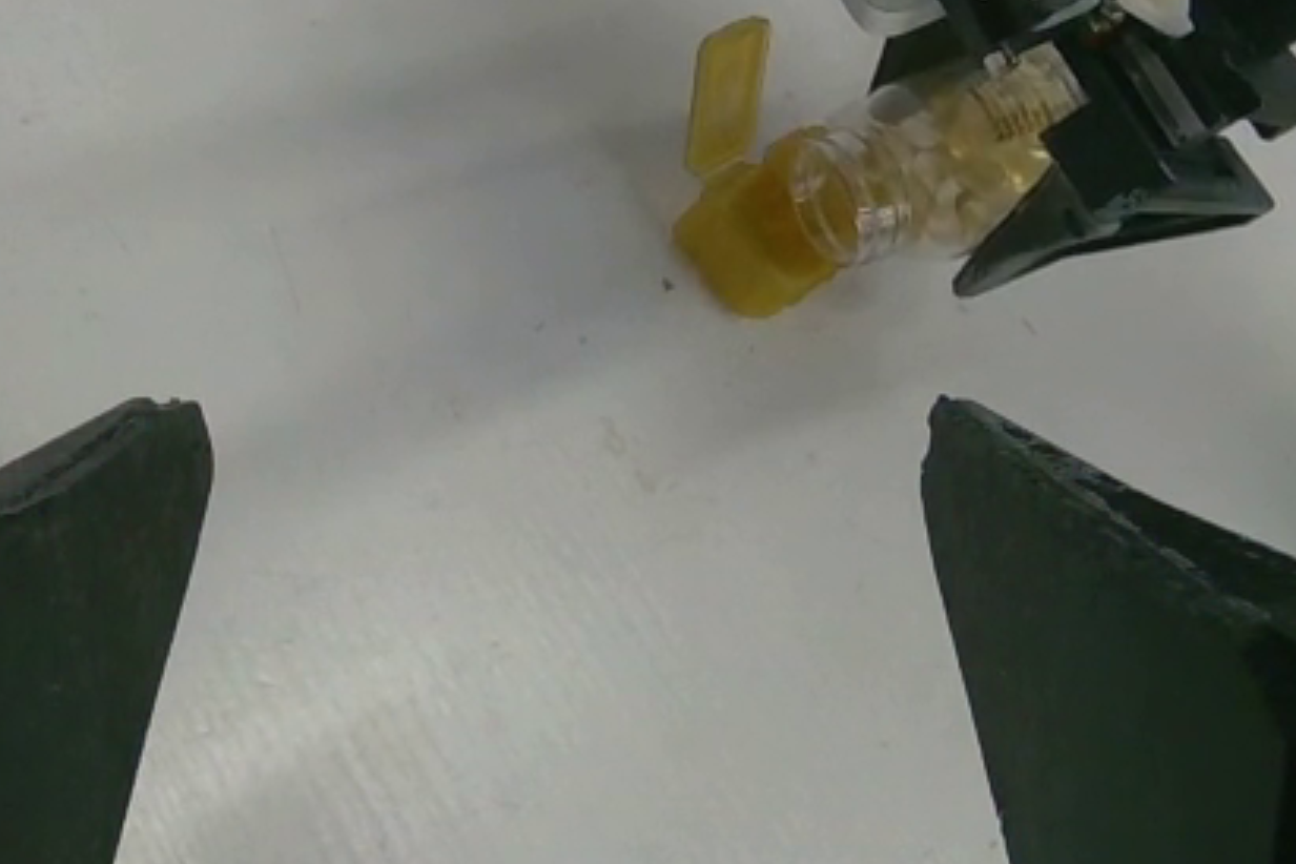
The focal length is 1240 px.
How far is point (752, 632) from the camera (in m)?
0.300
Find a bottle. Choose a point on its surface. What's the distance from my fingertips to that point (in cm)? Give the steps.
Where the fingertips would meet: at (557, 427), depth ≈ 14.9 cm
Bottle: at (928, 162), depth ≈ 32.7 cm
Forward = object depth - fingertip depth = 32.7 - 14.9 = 17.8 cm
Right of the fingertips ≈ 9.8 cm
Down from the fingertips ≈ -4.8 cm
Straight-line distance = √(forward² + right² + down²) = √(17.8² + 9.8² + (-4.8)²) = 20.9 cm
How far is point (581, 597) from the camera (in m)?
0.284
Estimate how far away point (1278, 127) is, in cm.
27.8
